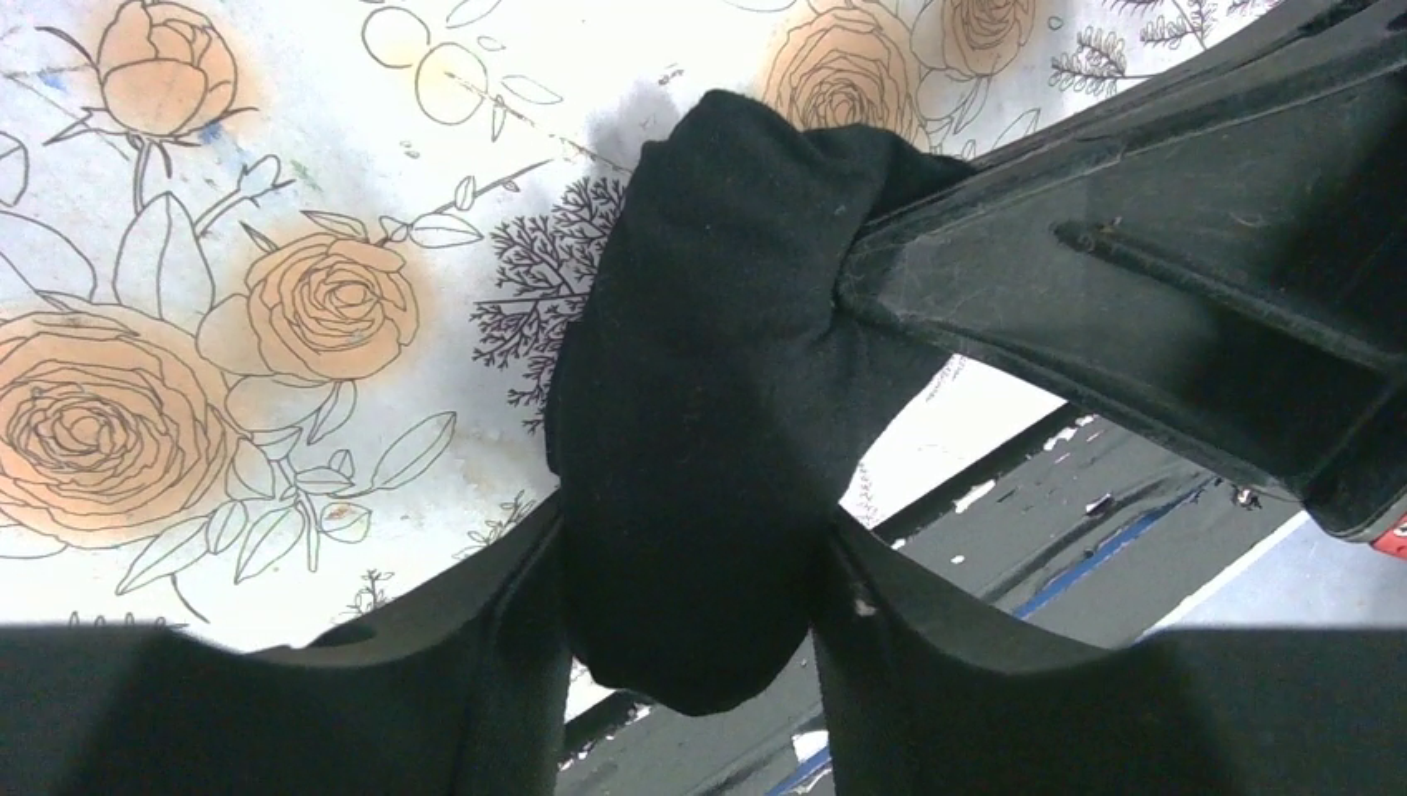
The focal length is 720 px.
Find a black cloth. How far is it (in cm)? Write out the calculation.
Pixel: (730, 390)
Opposite edges: (615, 687), (847, 128)
Size in pixels = sqrt((847 - 615)**2 + (687 - 128)**2) = 605 px
Actual size ~ 10.1 cm
Depth = focal length * actual size / size in pixels = 720 * 10.1 / 605 = 12.0 cm
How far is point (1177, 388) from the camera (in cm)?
11.6
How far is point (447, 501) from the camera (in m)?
0.14
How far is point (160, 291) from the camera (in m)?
0.11
